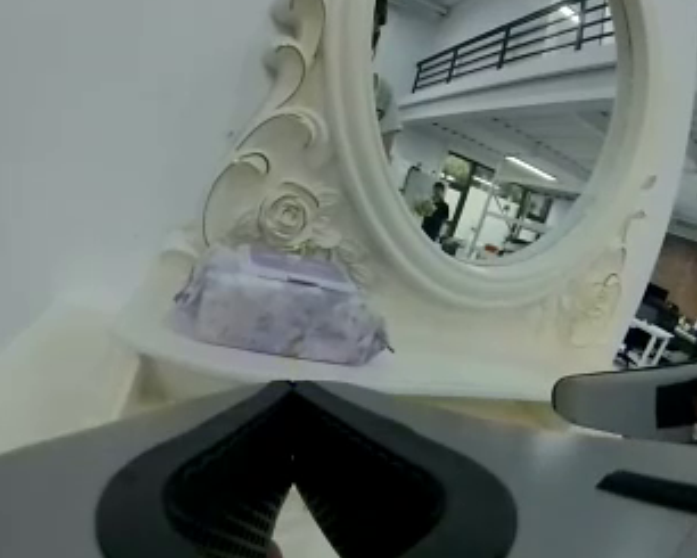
Using depth, how far is the purple wipes pack at pixel (283, 308) from pixel (340, 290) in centimetres? Answer: Between the purple wipes pack at pixel (283, 308) and pixel (340, 290), the distance is 4.9 centimeters.
Please tell me the depth of the purple wipes pack at pixel (283, 308) as seen from the camera. [centimetres] Answer: The distance between the lens and the purple wipes pack at pixel (283, 308) is 25.7 centimeters.
Checking: how far is pixel (55, 217) from my camera right now in centimetres? Answer: The distance between the lens and pixel (55, 217) is 29.8 centimeters.
I'd like to know the distance between pixel (520, 381) and pixel (55, 217). [centimetres] Answer: The real-world distance between pixel (520, 381) and pixel (55, 217) is approximately 56.6 centimeters.
how far is it pixel (527, 3) to pixel (568, 51)
[centimetres] Answer: In the real scene, pixel (527, 3) and pixel (568, 51) are separated by 120.4 centimeters, point to point.
Compare pixel (340, 290) with pixel (527, 3): which one is closer to the camera? Answer: Looking at pixel (340, 290) and pixel (527, 3), what sits nearer the lens is pixel (340, 290).
Which lies at the greater depth: pixel (568, 51) or pixel (181, 253)? Answer: Of pixel (568, 51) and pixel (181, 253), the one sitting further away is pixel (568, 51).
